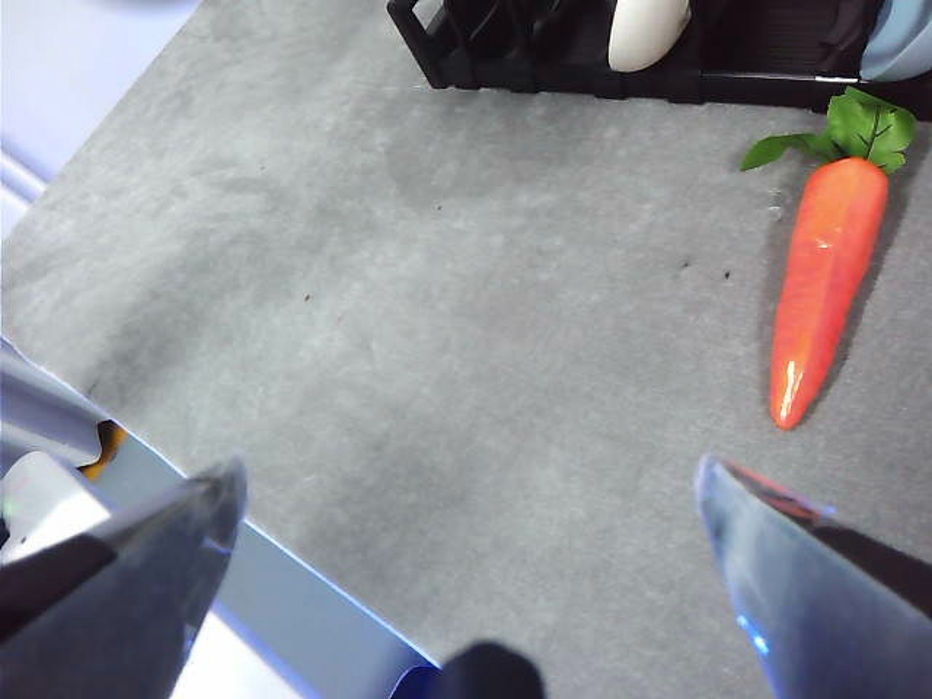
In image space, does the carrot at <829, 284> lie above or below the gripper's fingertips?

Above

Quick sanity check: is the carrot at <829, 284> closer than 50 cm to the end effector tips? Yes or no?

Yes

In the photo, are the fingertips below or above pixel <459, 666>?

Above

